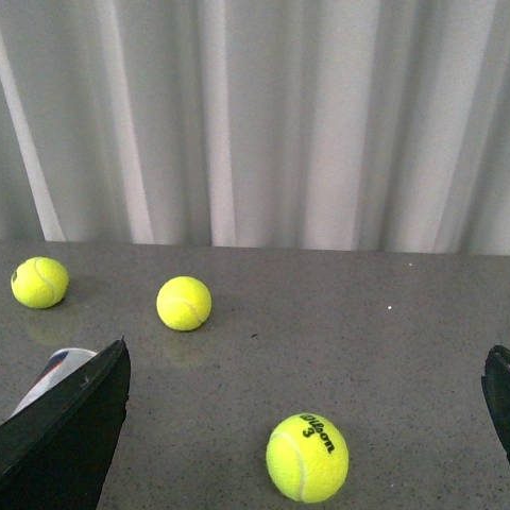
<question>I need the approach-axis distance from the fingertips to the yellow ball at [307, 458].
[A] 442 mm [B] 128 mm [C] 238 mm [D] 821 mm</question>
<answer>B</answer>
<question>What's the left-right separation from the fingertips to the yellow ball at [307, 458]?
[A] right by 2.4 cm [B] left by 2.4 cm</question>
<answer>A</answer>
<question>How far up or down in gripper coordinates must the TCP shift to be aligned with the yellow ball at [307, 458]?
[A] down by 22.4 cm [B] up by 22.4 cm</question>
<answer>A</answer>
